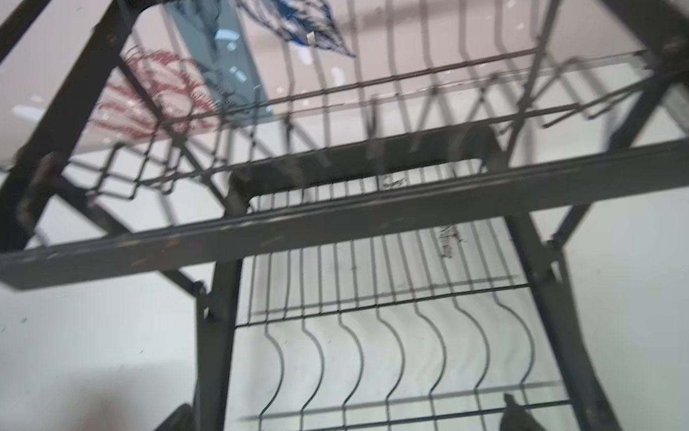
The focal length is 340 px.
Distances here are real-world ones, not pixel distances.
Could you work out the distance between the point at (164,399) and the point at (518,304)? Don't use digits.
Thirty-four centimetres

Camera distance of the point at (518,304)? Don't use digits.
Thirty-one centimetres

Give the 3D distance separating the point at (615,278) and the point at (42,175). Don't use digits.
Forty-two centimetres

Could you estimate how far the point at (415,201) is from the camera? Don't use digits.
Ten centimetres

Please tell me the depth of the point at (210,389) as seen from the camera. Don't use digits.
Twenty-seven centimetres

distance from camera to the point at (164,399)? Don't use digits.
Thirty-three centimetres

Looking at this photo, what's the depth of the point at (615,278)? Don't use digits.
Thirty-two centimetres

